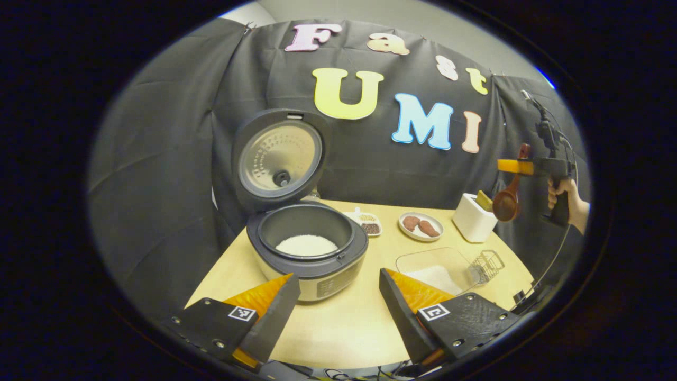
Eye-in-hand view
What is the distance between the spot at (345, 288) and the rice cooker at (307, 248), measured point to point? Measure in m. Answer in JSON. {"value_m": 0.159}
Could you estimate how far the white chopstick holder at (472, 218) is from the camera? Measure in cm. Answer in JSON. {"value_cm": 56.5}
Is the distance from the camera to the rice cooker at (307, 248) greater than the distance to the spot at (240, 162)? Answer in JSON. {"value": true}
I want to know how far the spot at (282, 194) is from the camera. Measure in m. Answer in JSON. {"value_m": 0.418}
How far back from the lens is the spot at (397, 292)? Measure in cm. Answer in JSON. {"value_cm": 9.6}
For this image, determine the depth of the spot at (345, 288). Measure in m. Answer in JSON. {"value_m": 0.377}
